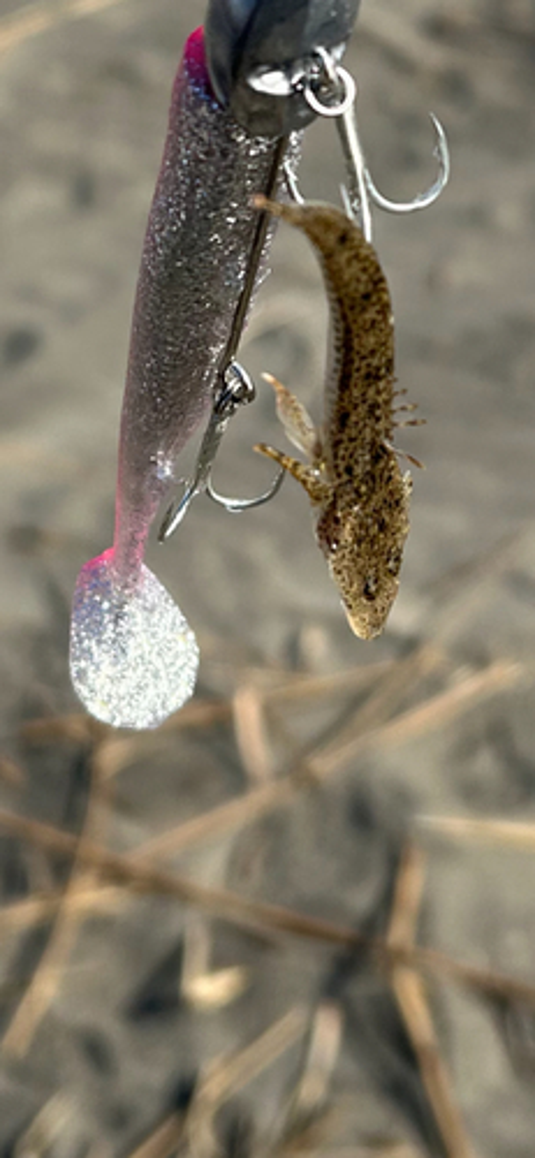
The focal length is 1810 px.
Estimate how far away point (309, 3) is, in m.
0.210
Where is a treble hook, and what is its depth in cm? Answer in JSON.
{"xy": [355, 151], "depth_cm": 22.8}
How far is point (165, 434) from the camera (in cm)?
26.8
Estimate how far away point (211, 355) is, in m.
0.259
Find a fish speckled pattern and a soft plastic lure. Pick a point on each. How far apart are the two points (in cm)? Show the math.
Fish speckled pattern: pixel (350, 424), depth ≈ 25.8 cm
Soft plastic lure: pixel (167, 397), depth ≈ 26.1 cm
Difference in the image plane ≈ 2.7 cm
Depth difference = 26.1 - 25.8 = 0.3 cm
Straight-line distance = sqrt(difference in the image plane^2 + depth difference^2) = sqrt(2.7^2 + 0.3^2) = 2.7 cm
